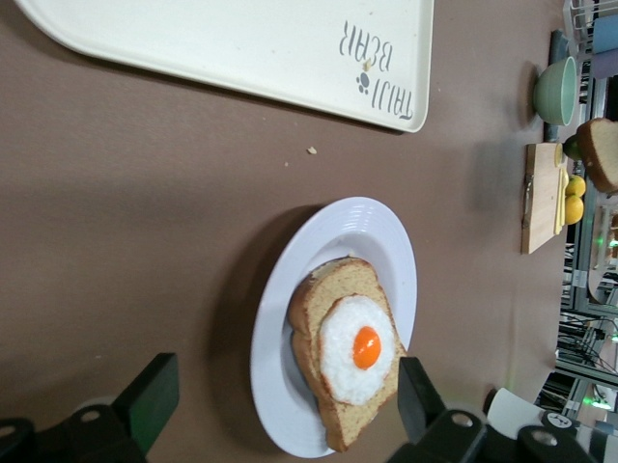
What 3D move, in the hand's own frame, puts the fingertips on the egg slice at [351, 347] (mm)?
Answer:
Go 43 millimeters to the right, 41 millimeters down and 137 millimeters forward.
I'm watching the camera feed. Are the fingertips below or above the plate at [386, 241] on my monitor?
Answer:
In the photo, the fingertips are below the plate at [386, 241].
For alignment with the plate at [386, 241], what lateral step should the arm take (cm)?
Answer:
Just about 8.0 centimeters to the right.
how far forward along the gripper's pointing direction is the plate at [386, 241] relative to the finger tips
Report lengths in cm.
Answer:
Approx. 19.2 centimeters.
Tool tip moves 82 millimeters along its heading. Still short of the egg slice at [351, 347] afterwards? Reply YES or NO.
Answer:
YES.
